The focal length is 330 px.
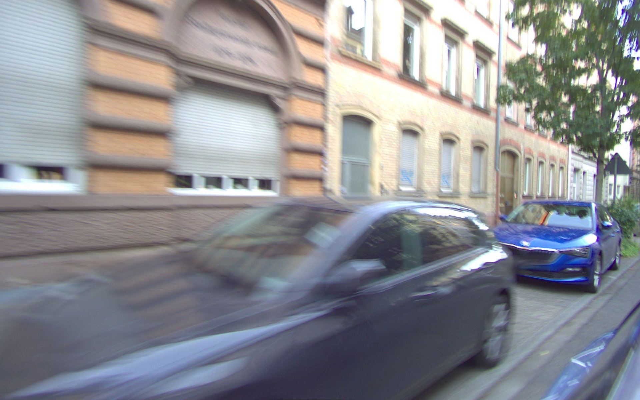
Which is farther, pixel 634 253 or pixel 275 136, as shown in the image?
pixel 634 253

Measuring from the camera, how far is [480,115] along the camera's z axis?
520 inches

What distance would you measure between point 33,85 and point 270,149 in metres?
4.11

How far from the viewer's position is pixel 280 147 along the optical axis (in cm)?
750

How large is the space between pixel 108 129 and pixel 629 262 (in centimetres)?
1104

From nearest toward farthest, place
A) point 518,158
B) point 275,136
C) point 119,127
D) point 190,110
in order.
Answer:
point 119,127
point 190,110
point 275,136
point 518,158

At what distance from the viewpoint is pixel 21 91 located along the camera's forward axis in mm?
4636

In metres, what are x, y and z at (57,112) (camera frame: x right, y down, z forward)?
(-3.85, -1.20, 4.92)

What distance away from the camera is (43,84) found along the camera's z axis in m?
4.80

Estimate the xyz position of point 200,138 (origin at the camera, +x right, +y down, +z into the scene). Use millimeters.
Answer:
(-2244, -1090, 6454)

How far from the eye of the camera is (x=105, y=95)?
5.02 m

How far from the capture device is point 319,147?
767 cm

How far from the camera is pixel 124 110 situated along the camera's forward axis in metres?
5.17

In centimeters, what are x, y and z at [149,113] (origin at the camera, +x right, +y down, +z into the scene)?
(-272, -130, 542)

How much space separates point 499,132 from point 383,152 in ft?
25.7

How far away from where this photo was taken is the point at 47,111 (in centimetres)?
483

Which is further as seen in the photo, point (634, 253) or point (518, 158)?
point (518, 158)

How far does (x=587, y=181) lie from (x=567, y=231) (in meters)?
25.7

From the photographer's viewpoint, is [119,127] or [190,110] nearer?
[119,127]

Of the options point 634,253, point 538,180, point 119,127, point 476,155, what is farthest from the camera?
point 538,180

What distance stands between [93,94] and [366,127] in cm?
639

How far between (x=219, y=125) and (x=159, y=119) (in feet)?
4.46

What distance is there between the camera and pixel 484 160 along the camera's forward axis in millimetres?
13771
